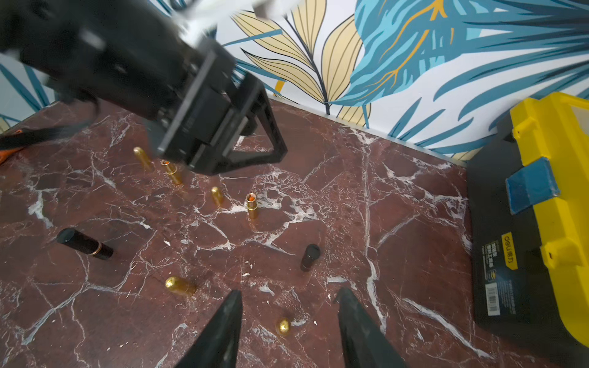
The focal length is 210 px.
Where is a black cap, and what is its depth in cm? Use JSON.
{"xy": [310, 258], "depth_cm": 27.8}
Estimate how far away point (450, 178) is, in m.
0.460
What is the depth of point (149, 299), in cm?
30.6
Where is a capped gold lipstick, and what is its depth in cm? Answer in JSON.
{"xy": [284, 325], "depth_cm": 24.0}
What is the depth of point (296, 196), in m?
0.411
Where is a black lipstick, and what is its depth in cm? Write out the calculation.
Pixel: (85, 244)
Opposite edges: (59, 232), (112, 255)
Size in the image = √((112 - 59)² + (255 - 232)²) = 58 px
Physical size ≈ 8.0 cm
Distance from the camera = focal length · physical size / size in the image = 210 · 8.0 / 58 = 29.0 cm
